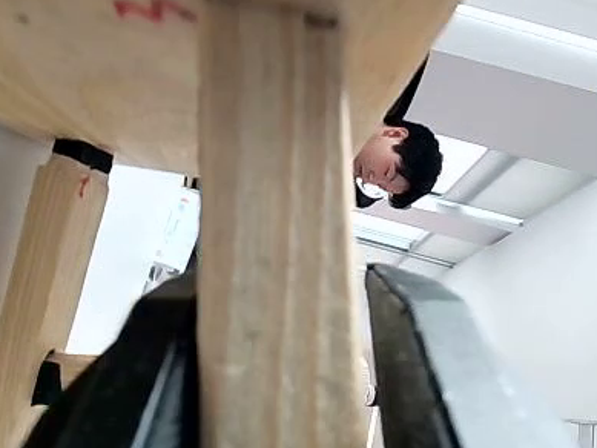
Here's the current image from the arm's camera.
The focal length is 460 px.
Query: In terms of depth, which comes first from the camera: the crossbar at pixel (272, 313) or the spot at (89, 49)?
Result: The crossbar at pixel (272, 313).
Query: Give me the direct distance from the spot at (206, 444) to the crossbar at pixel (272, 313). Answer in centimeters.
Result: Approx. 1.9 centimeters.
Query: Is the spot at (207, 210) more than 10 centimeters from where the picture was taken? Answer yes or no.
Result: No.
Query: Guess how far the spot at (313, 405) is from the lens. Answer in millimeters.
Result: Approx. 62 millimeters.
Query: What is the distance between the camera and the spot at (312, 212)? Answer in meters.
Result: Approx. 0.068 meters.
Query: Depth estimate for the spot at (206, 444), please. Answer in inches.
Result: Approx. 2.4 inches.
